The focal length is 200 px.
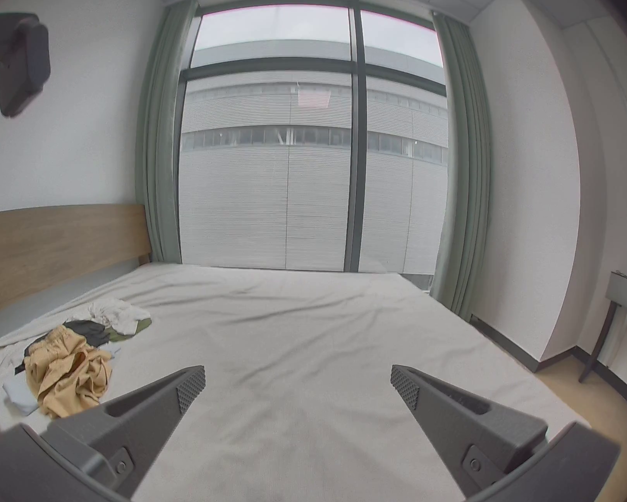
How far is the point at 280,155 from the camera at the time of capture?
142.4 cm

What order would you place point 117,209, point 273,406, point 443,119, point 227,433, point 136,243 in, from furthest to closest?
1. point 443,119
2. point 136,243
3. point 117,209
4. point 273,406
5. point 227,433

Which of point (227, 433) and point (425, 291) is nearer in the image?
point (227, 433)

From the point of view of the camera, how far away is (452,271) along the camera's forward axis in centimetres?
139.9

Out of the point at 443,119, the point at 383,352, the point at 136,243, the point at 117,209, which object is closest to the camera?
the point at 383,352

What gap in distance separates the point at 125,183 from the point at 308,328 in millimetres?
1650

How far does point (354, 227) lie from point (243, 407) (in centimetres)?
128.5

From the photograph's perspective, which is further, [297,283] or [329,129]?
[329,129]

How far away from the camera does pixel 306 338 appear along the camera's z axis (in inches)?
24.14

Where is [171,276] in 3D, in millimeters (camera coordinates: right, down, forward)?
(-882, 144, 1064)

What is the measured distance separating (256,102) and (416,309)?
1.76 m

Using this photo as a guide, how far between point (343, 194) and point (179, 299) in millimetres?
1289

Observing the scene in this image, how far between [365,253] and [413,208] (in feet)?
1.64

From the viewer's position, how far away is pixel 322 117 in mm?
1400

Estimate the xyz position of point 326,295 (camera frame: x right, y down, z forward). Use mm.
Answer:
(65, 221, 980)

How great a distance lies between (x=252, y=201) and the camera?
1459 mm

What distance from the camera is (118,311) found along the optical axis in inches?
20.66

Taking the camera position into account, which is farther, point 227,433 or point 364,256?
point 364,256

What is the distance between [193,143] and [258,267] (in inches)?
45.13

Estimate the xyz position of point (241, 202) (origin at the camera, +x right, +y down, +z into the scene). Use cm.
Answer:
(-53.8, -37.6, 145.2)

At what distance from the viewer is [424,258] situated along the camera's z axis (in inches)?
58.90

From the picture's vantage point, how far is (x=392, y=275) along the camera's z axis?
4.713ft

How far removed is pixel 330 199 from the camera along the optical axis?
1511mm
